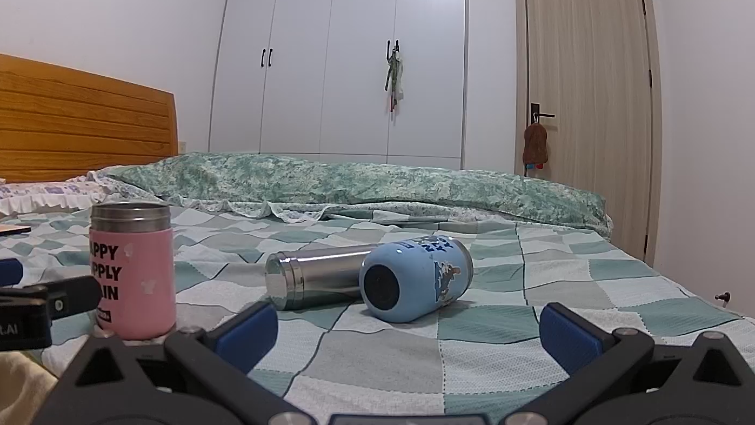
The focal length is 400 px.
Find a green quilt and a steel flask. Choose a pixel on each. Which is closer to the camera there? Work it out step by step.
Green quilt: pixel (355, 183), depth ~ 120.1 cm
Steel flask: pixel (315, 272), depth ~ 41.6 cm
Comparison: 41.6 < 120.1
Closer to the camera: steel flask
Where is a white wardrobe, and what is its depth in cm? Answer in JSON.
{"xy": [350, 37], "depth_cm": 236.0}
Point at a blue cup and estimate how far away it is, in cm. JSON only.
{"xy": [416, 280], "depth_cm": 37.9}
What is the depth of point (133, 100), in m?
1.719
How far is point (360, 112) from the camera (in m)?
2.383
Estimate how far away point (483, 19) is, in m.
2.235
